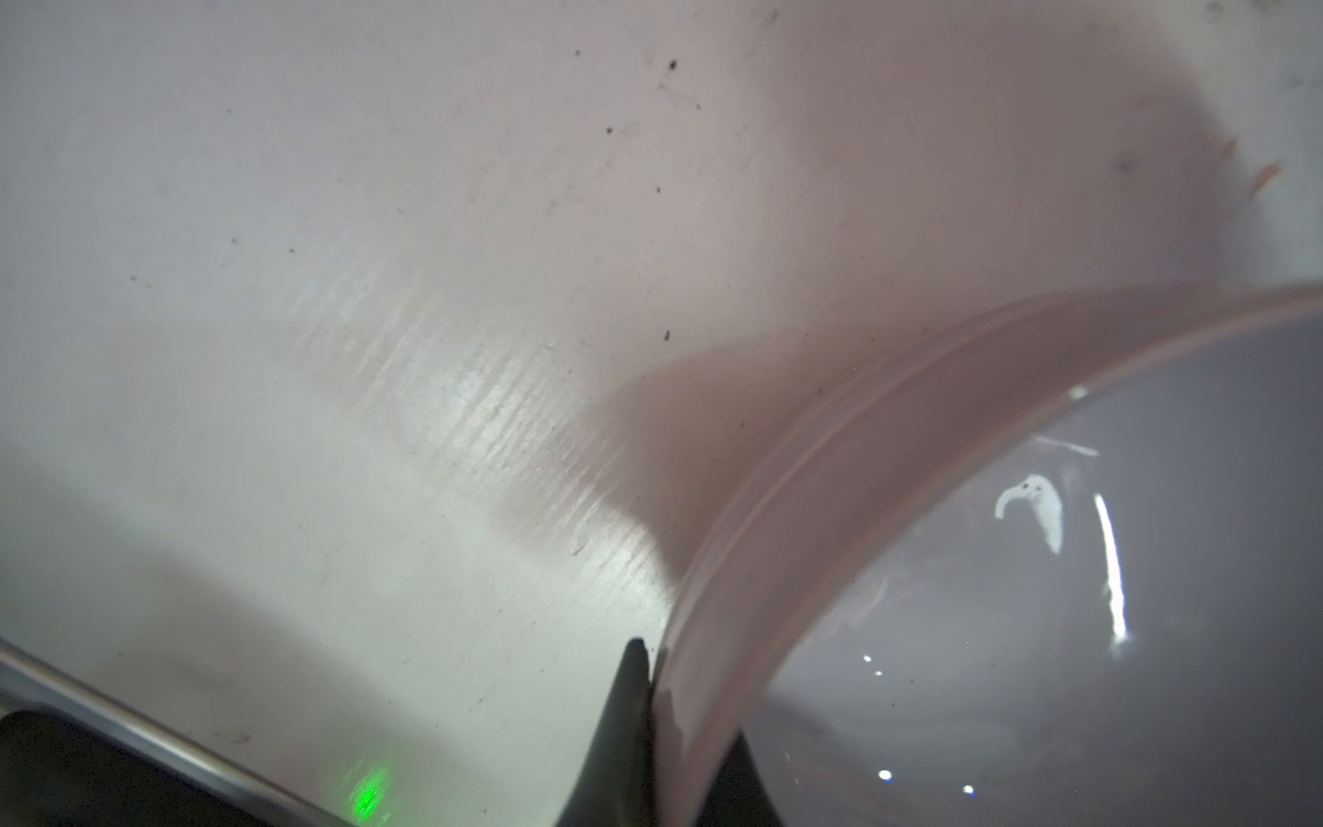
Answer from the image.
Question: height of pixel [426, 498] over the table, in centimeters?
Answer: 0.0

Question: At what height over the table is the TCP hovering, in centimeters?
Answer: 3.5

